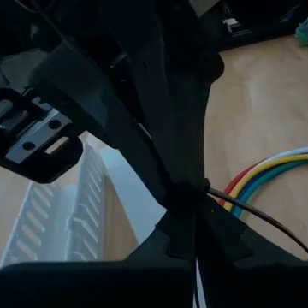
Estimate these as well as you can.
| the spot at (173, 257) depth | 5.9cm |
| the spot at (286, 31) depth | 44.0cm |
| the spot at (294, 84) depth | 32.7cm |
